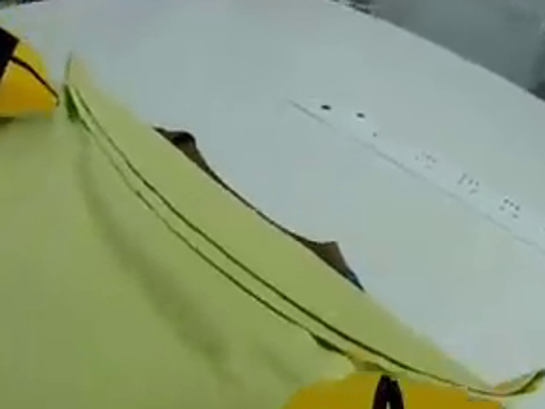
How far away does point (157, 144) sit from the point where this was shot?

It's about 236 mm away.

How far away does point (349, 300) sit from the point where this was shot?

It's about 168 mm away.

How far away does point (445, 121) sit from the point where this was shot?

It's about 399 mm away.

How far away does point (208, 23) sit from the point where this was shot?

It's about 493 mm away.

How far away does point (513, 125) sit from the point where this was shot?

It's about 467 mm away.

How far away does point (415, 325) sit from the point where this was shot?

It's about 176 mm away.

